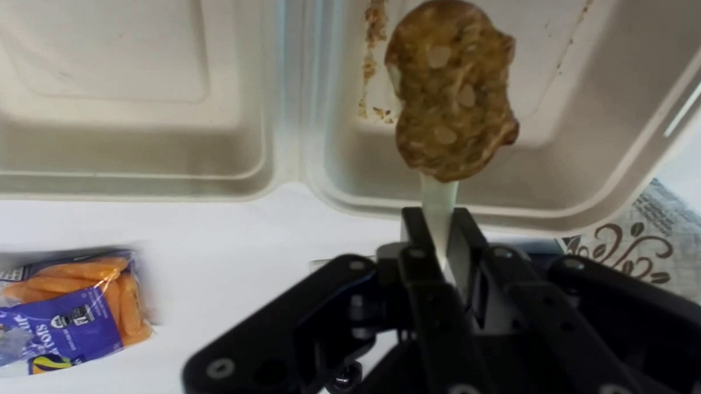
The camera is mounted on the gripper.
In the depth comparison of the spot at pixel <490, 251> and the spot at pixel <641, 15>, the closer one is the spot at pixel <490, 251>.
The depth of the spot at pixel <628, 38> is 7.3 inches.
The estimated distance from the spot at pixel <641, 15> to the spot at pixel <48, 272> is 12.9 inches.
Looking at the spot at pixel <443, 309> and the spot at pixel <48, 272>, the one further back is the spot at pixel <48, 272>.
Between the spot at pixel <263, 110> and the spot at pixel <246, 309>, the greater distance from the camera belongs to the spot at pixel <246, 309>.
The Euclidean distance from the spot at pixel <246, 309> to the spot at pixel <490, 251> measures 9.6 inches.
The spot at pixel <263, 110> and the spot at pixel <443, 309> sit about 4.6 inches from each other.
